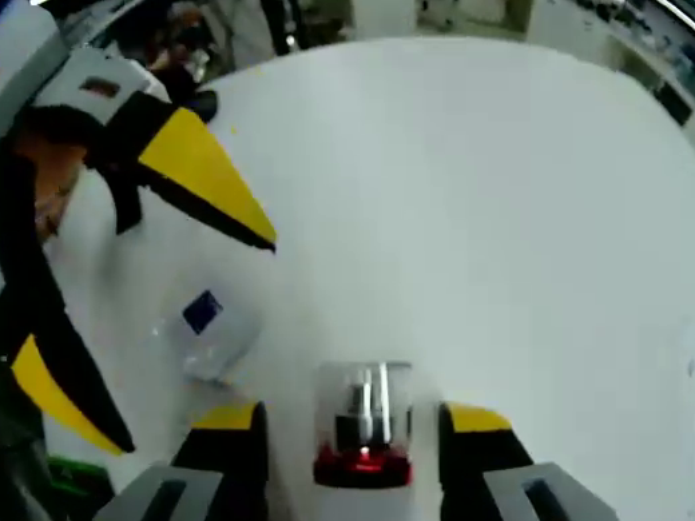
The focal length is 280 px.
Which sits in front relative to the camera, the white pump bottle at <362, 444> or the white worktop at <507, 190>? Reply in plain English.
That would be the white pump bottle.
What distance separates the blue label at <202, 309> from the camera? Reply in plain English.
Somewhere near 14.8 cm.
Given point <488, 202> and point <293, 469>, return the one farther from the camera. Reply in plain English.
My answer is point <488, 202>.
Which is at less depth: point <143, 299> or point <570, 389>? Reply in plain English.
The nearer one is point <570, 389>.
Can you see whether point <142, 234> or point <384, 354> is farther from the camera? Reply in plain English.
I'd go with point <142, 234>.
What depth would a depth sensor at the camera report for point <322, 150>? Reply in plain English.
Approximately 19.3 cm.
How distant is the white worktop at <507, 190> from the blue label at <202, 309>? Reply in plain English.
Roughly 20.5 cm in a straight line.
